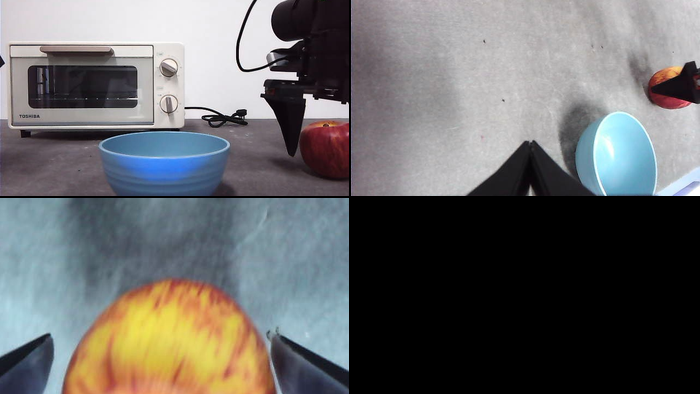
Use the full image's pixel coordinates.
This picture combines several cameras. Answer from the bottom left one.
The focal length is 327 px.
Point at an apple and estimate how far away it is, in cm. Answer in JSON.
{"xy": [167, 367], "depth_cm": 9.3}
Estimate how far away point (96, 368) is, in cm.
9.8
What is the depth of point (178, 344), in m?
0.10
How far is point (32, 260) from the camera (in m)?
0.15
